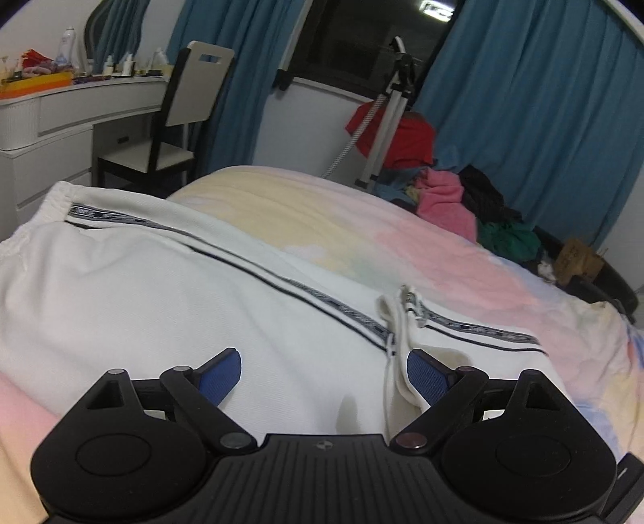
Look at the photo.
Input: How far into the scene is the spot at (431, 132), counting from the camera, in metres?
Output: 1.33
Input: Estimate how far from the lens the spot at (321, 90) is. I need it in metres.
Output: 1.66
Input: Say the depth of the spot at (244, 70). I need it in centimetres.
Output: 155
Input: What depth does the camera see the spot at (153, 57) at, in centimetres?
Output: 130
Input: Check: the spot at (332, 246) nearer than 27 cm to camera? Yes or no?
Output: No.
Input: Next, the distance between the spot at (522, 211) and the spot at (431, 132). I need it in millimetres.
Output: 932
